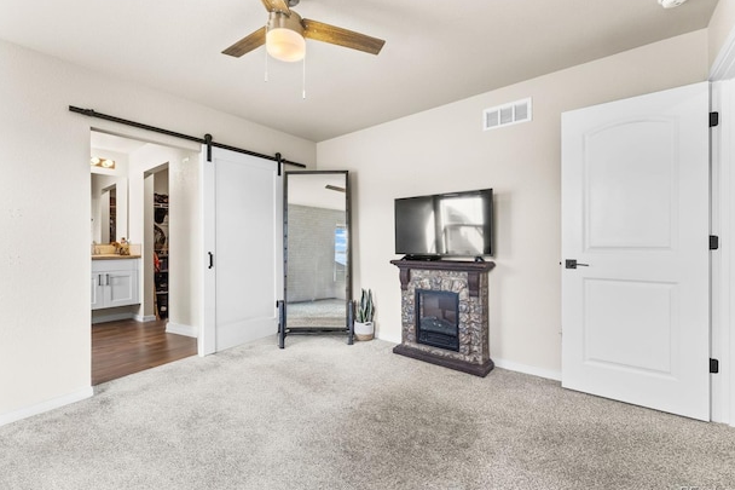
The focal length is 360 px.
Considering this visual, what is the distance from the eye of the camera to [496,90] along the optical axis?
3.23m

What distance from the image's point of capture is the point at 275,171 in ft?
14.1

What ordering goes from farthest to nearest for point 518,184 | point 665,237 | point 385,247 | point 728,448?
1. point 385,247
2. point 518,184
3. point 665,237
4. point 728,448

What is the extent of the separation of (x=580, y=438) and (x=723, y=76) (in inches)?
90.8

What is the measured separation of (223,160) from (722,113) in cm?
402

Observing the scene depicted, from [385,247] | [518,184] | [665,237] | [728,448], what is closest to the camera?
[728,448]

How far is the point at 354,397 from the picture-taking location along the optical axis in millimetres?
2597

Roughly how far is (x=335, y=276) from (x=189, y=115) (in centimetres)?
224

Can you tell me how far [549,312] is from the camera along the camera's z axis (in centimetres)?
295

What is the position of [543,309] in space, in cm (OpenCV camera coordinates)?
(147, 53, 298)

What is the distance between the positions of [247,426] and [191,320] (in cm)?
267

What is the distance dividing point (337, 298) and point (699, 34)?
148 inches

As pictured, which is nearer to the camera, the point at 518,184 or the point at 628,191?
the point at 628,191

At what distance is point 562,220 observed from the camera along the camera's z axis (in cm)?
270

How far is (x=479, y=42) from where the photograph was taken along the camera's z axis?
246 cm

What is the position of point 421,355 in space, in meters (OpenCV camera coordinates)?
(0.51, 1.04, 3.39)

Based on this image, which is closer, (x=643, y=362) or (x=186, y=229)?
(x=643, y=362)

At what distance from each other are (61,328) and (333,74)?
2.80 m

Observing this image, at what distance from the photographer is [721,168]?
84.7 inches

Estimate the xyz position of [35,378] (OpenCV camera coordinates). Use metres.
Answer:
(-2.28, 0.91, 2.49)

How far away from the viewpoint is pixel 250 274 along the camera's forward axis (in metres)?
4.07

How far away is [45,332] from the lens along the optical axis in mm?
2554

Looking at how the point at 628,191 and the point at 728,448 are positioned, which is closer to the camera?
the point at 728,448
